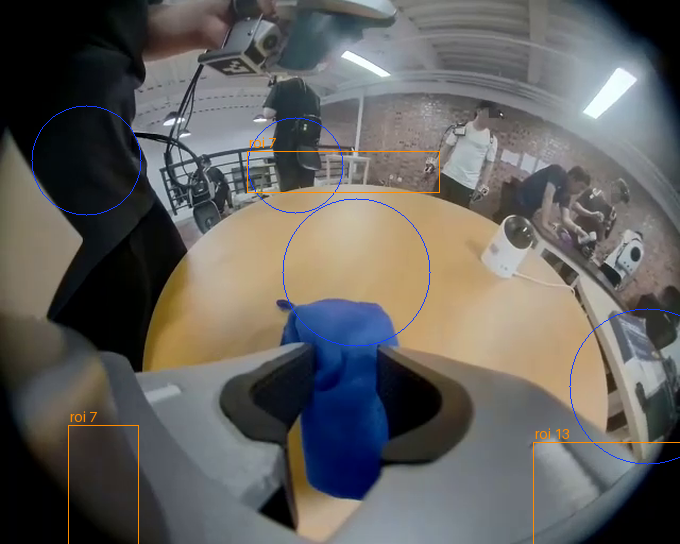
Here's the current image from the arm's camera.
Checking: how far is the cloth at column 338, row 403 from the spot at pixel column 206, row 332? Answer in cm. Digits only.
15.0
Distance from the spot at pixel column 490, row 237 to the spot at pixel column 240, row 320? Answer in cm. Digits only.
61.8
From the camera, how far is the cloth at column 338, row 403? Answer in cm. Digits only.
8.6
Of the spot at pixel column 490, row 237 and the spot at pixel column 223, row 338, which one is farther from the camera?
spot at pixel column 490, row 237
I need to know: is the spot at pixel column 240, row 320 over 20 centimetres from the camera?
No
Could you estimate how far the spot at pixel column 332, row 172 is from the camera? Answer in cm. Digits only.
363.0
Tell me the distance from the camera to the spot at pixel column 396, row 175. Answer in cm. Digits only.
328.8
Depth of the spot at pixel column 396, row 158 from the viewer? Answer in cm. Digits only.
309.1
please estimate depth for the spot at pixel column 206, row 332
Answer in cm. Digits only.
13.1
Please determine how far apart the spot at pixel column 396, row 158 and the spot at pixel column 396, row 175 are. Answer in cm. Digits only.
38.8
